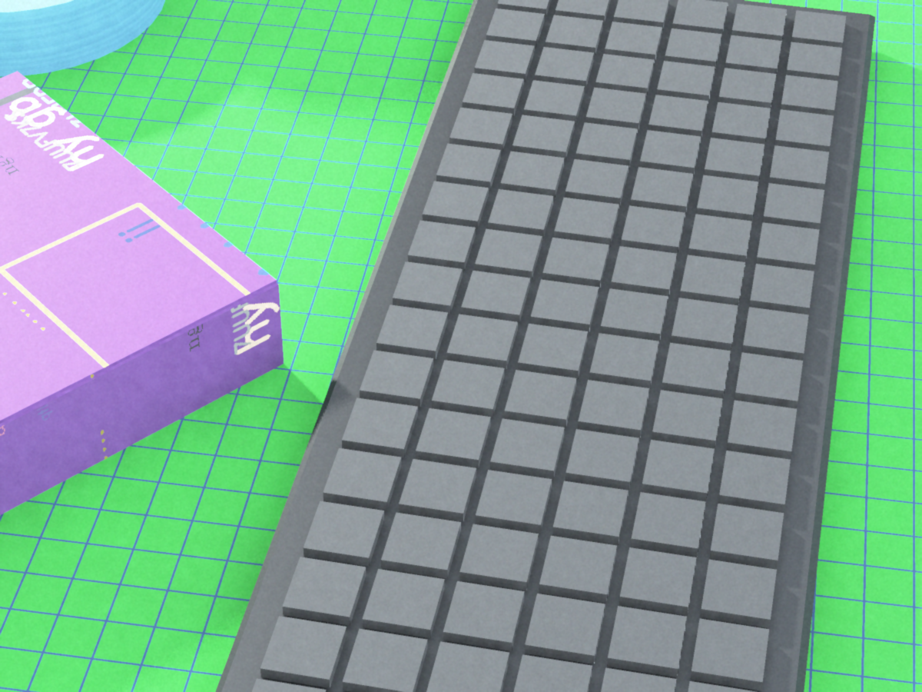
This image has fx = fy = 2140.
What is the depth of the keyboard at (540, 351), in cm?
56.5
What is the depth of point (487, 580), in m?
0.503
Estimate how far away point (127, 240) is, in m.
0.578
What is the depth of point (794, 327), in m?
0.571
